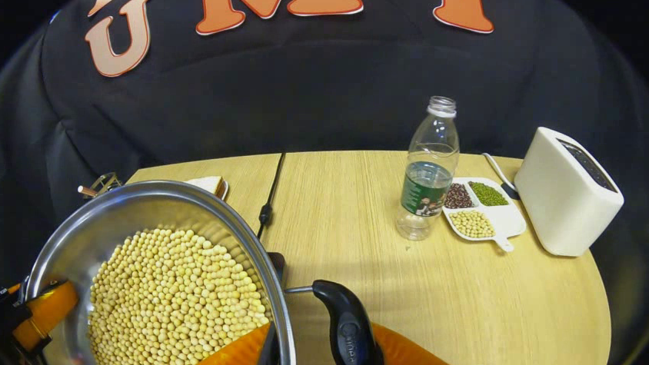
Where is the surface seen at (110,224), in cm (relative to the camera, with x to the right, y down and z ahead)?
(-20.8, 3.6, 16.9)

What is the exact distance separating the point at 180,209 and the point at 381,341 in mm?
183

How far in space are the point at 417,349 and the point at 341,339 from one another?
3.7cm

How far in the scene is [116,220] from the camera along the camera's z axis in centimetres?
17.2

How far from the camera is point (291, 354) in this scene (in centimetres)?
8.2

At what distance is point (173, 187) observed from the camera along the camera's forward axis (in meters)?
0.169

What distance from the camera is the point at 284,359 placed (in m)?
0.081

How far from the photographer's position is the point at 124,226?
17.9 centimetres

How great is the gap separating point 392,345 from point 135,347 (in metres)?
0.194

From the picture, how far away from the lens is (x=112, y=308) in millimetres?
130

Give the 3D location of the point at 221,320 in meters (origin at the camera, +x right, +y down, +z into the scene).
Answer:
(-0.074, 0.110, 0.138)

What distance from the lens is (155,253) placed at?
0.592ft

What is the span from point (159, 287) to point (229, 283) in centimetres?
6.8

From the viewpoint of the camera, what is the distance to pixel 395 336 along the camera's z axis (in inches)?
3.82

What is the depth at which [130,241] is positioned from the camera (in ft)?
0.611

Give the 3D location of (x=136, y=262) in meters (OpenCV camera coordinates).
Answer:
(-0.178, 0.078, 0.171)
